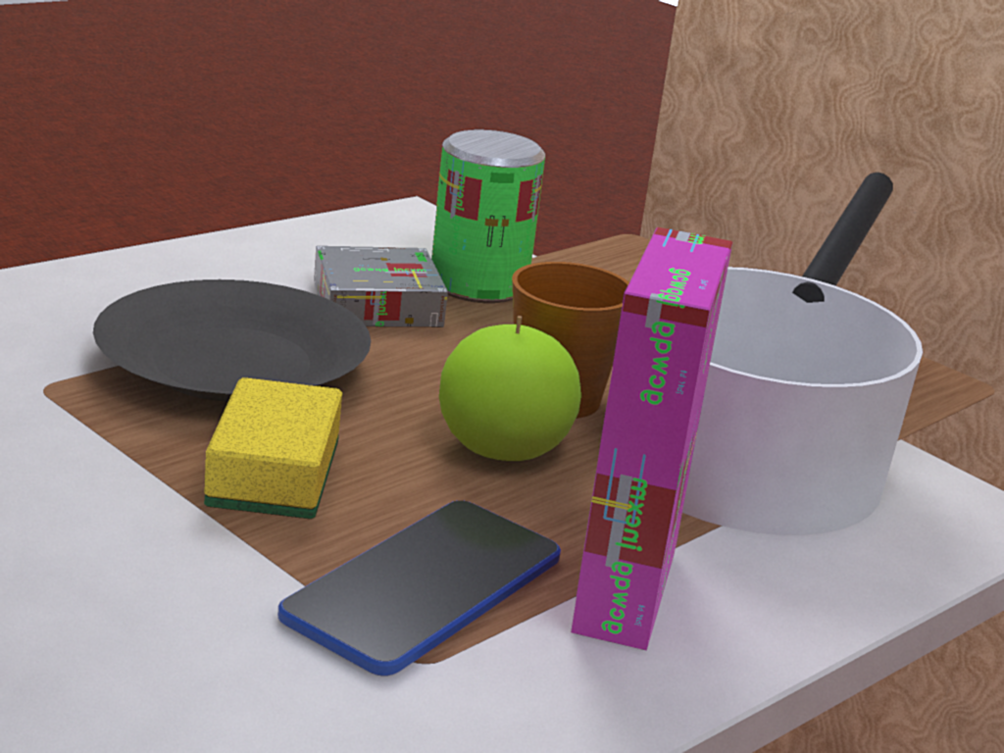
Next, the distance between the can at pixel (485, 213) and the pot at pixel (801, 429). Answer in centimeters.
That's roughly 33.9 cm.
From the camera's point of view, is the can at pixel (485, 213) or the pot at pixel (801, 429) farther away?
It's the can.
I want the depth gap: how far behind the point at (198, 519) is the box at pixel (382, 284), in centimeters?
Estimated 24.5 cm.
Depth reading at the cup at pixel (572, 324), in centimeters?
I'd estimate 94.5 cm.
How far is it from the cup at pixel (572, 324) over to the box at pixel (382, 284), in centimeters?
About 18.2 cm.
